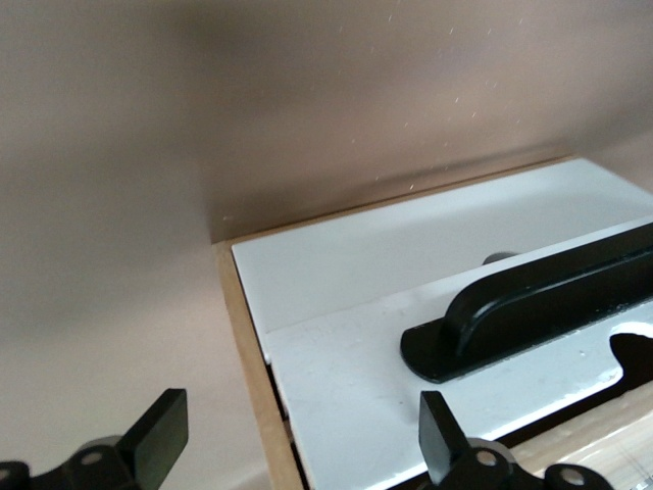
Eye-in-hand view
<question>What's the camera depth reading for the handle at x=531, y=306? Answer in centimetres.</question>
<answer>19.1</answer>
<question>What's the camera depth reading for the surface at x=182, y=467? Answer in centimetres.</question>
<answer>45.2</answer>
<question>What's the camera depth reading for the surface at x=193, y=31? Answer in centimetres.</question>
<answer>20.6</answer>
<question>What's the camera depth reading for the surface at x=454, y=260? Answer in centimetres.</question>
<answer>26.4</answer>
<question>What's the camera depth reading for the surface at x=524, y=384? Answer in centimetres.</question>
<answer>19.0</answer>
